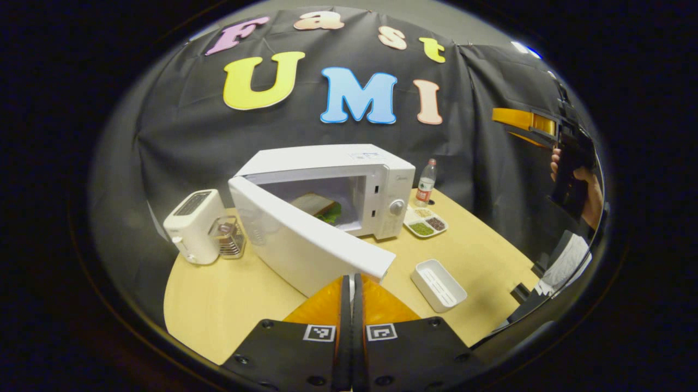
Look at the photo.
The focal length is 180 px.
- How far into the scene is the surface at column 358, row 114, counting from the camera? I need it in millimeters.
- 693 millimetres
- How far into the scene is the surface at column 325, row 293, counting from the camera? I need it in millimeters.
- 111 millimetres
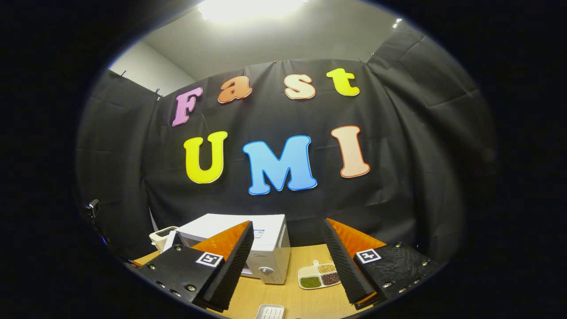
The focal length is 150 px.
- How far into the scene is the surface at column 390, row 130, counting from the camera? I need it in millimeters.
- 647 millimetres
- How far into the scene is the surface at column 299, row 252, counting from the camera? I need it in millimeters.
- 539 millimetres
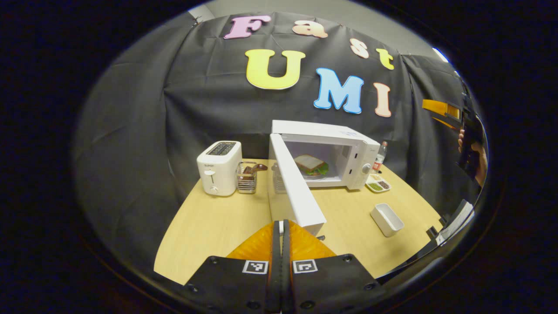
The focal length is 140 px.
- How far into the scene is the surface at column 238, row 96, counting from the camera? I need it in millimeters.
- 657 millimetres
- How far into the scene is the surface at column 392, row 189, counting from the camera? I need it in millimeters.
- 587 millimetres
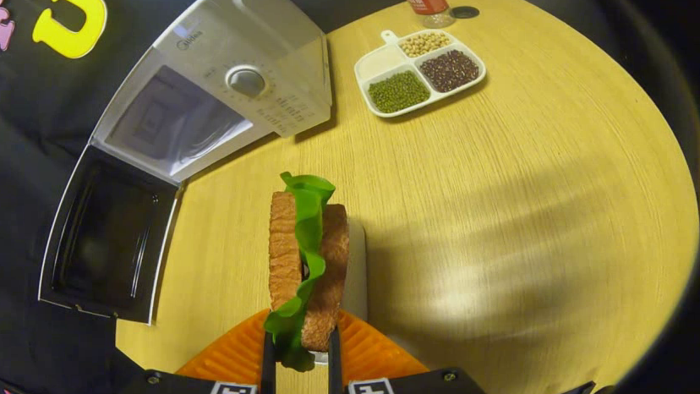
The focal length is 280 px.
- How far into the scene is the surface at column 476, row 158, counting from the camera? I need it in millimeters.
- 236 millimetres
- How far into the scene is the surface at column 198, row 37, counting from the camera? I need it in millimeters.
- 190 millimetres
